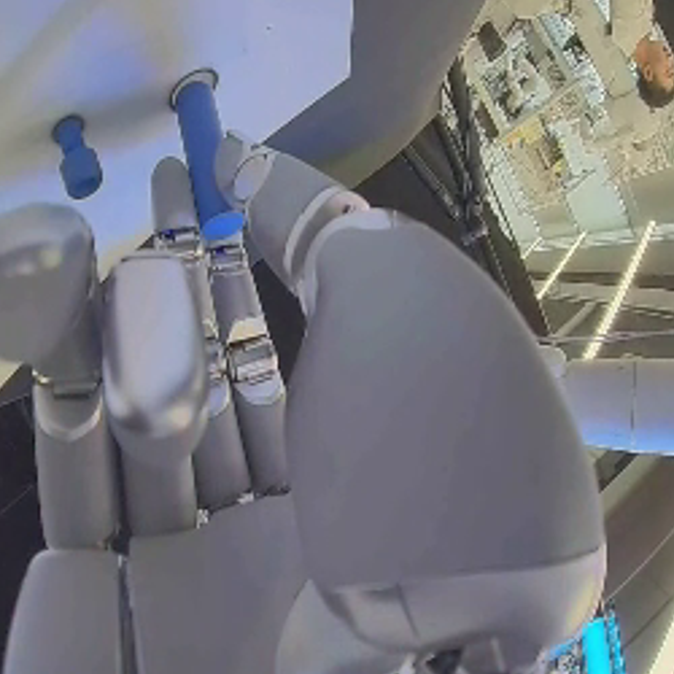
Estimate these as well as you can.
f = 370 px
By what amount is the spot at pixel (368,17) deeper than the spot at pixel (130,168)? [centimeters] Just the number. 3
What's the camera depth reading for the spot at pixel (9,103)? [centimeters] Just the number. 7
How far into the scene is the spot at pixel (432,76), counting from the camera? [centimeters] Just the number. 35
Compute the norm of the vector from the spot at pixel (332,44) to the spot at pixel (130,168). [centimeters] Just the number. 12
